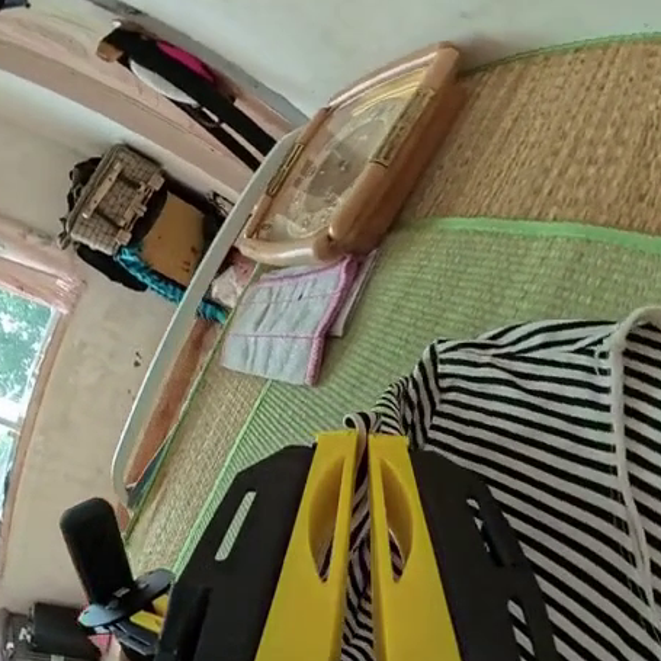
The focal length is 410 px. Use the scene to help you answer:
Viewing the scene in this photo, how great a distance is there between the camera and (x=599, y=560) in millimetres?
166

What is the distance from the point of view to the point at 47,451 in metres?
2.870

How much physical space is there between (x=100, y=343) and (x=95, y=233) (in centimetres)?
123.5

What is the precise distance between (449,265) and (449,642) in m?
0.384

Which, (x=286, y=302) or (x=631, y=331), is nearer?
(x=631, y=331)

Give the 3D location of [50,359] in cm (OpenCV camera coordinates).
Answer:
(-215.2, 9.6, 276.3)

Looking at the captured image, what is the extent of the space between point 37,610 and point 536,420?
4673mm

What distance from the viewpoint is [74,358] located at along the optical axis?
2.855m

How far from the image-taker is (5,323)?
2584mm

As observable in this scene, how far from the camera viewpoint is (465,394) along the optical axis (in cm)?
29.8

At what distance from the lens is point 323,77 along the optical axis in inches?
31.83

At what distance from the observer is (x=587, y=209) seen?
29.8 centimetres

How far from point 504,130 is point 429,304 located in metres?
0.246

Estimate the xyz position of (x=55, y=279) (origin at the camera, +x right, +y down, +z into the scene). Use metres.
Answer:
(-1.926, -0.466, 2.590)

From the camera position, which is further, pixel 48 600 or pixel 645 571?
pixel 48 600

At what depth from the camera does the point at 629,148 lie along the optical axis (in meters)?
0.291

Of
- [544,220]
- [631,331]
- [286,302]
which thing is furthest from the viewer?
[286,302]

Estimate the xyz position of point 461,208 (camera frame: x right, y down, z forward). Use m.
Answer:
(0.139, -0.139, 0.437)

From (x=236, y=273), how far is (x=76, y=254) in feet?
4.342

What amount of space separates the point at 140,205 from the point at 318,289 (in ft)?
6.216

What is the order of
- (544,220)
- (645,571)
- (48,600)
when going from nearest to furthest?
1. (645,571)
2. (544,220)
3. (48,600)

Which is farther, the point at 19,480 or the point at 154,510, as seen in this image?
the point at 19,480

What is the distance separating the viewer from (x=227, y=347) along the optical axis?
0.768 meters
